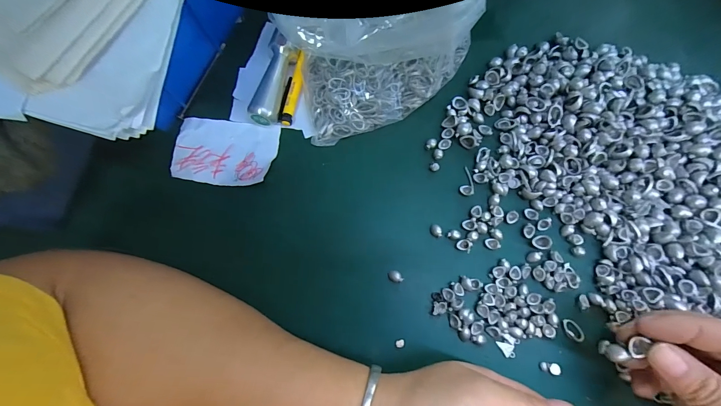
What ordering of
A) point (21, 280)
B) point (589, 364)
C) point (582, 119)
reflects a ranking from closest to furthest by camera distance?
point (21, 280), point (589, 364), point (582, 119)

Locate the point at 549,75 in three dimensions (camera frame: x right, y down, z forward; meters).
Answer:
(0.150, -0.101, 0.257)

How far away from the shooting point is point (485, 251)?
236mm

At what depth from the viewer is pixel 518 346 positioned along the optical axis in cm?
22.0

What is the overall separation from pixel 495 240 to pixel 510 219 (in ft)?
0.07

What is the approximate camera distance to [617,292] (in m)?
0.22

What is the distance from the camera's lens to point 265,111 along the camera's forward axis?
0.24 m

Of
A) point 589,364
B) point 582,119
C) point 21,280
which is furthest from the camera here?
point 582,119

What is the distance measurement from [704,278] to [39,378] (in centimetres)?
36.4

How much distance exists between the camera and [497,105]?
25.9 cm

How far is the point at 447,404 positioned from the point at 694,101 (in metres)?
0.28

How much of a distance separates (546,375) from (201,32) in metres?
0.34

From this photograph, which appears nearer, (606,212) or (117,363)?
(117,363)

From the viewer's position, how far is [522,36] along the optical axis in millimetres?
278

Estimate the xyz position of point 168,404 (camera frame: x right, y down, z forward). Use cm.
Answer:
(-9.3, 9.7, 15.6)

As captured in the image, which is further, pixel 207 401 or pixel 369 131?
pixel 369 131

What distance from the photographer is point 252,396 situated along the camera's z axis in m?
0.16

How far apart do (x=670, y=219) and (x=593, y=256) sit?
0.06m

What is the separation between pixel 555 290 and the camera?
0.23 meters

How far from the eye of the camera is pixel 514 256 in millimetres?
235

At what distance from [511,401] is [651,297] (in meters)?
0.14

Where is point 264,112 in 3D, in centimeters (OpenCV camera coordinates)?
(-7.1, -6.7, 23.7)

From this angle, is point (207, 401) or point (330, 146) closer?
point (207, 401)
